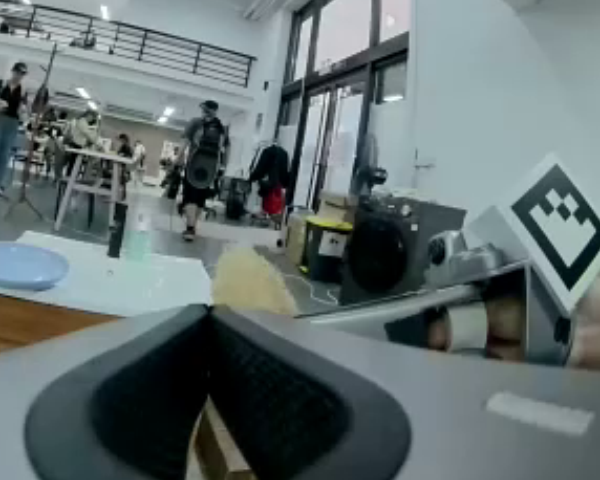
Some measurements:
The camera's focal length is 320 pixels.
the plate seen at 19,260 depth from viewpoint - 0.6 m
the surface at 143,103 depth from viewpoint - 5.4 m
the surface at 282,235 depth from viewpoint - 3.9 m
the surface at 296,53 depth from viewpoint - 5.3 m
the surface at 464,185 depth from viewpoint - 2.4 m
